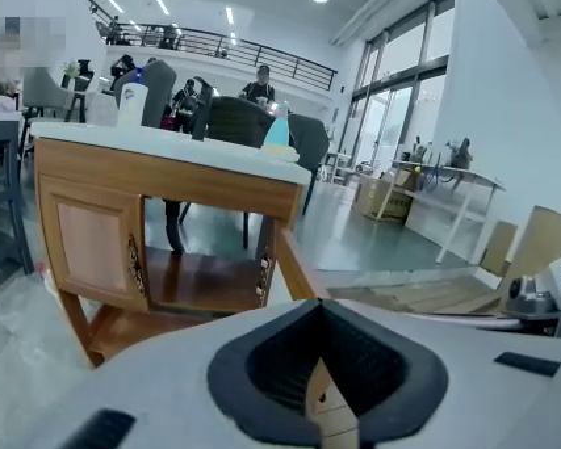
[request] Say how far the dark handle at (135, 264) is from the spot at pixel (459, 93).
A: 2.1m B: 3.2m
[reply] B
[request] Say how far the spot at pixel (398, 168) is from the spot at pixel (355, 82).
A: 7.9m B: 4.3m
[reply] B
[request] Say how far the spot at pixel (218, 54) is from the spot at pixel (300, 238).
A: 6.6m B: 31.3m C: 3.0m D: 14.4m
[reply] A
[request] Say how far the spot at pixel (218, 226) is from the spot at pixel (222, 88).
A: 12.1m B: 5.8m C: 2.8m
[reply] B
[request] What's the distance from my viewpoint to the spot at pixel (300, 238)?
A: 1.3m B: 1.9m
[reply] A
[request] For this image, determine the depth of the spot at pixel (218, 226).
A: 2.0m B: 0.7m C: 1.2m
[reply] C
[request] In terms of distance to the camera, which is greater: the dark handle at (135, 264) or the spot at pixel (398, 168)?
A: the dark handle at (135, 264) B: the spot at pixel (398, 168)
[reply] B
[request] Next: depth of the spot at pixel (222, 88) minus depth of the spot at pixel (459, 93).
A: 2.0m B: 3.7m C: 6.7m
[reply] B
